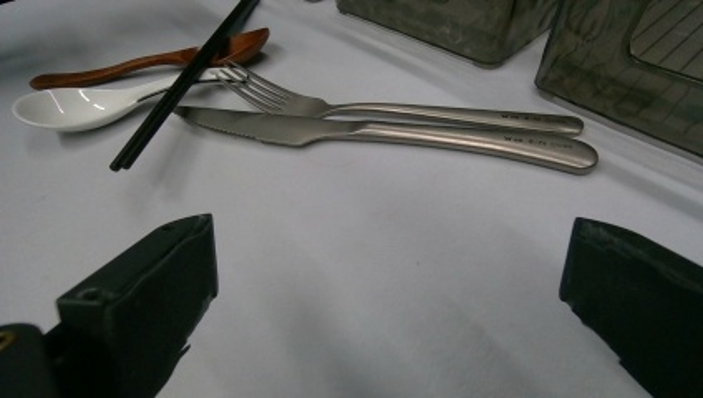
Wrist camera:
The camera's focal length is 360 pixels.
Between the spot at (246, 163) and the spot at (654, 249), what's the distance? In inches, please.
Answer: about 6.5 inches
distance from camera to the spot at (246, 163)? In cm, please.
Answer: about 18.8 centimetres
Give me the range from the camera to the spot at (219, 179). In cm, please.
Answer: about 18.2 centimetres
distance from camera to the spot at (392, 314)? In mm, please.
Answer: about 127 millimetres
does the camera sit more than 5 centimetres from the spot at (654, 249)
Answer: yes
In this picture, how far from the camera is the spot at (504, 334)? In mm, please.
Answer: about 117 millimetres
